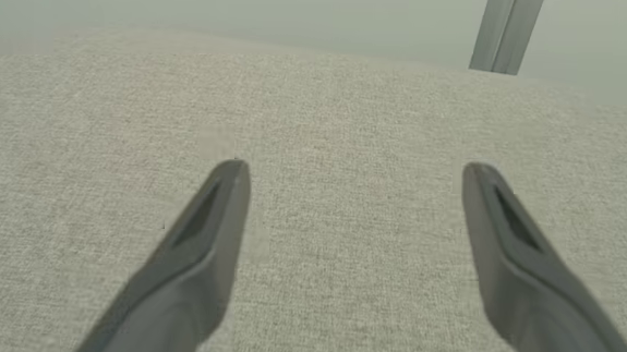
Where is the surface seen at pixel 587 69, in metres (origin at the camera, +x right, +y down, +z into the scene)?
(0.405, -0.158, 0.751)

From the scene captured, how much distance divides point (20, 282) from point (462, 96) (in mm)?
314

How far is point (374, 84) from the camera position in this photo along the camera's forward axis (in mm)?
402

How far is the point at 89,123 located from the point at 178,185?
85 millimetres

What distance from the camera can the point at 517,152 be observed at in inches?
13.14

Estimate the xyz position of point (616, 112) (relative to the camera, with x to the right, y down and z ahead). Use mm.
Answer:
(245, -51, 410)

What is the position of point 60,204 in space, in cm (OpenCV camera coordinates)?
(-12.3, 1.3, 26.6)

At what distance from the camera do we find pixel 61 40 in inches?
16.87

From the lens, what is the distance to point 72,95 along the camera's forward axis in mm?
352

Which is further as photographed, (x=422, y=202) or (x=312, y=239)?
(x=422, y=202)

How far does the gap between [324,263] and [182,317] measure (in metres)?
0.17

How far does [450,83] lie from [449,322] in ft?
0.82

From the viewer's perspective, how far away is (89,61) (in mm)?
398

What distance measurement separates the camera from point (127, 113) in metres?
0.33

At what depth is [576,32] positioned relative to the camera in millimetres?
719

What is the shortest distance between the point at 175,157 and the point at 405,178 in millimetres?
130

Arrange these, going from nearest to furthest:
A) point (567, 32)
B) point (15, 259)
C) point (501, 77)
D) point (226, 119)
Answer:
point (15, 259), point (226, 119), point (501, 77), point (567, 32)

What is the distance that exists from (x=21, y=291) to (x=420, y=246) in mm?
177

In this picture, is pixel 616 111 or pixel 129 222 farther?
pixel 616 111

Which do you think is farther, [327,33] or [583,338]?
[327,33]

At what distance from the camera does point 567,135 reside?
36.2 centimetres

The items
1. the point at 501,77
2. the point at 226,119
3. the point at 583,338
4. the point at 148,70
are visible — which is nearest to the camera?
the point at 583,338

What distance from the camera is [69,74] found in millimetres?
377
